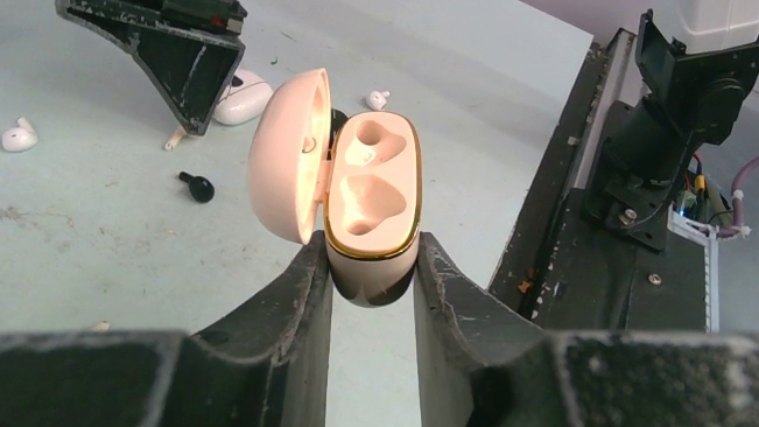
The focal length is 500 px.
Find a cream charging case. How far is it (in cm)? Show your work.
Location: (366, 186)
Opposite edges: (254, 136), (418, 233)
Size in pixels = √((418 - 254)² + (233 - 136)²) = 191 px
Physical size ≈ 4.2 cm
Distance = focal length · physical size / size in pixels = 500 · 4.2 / 191 = 11.0 cm
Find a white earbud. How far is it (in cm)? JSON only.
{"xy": [20, 140], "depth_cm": 31.6}
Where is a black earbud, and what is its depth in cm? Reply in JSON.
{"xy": [202, 189], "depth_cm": 32.5}
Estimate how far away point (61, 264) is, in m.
0.276
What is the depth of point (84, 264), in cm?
28.0
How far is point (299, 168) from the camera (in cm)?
10.6
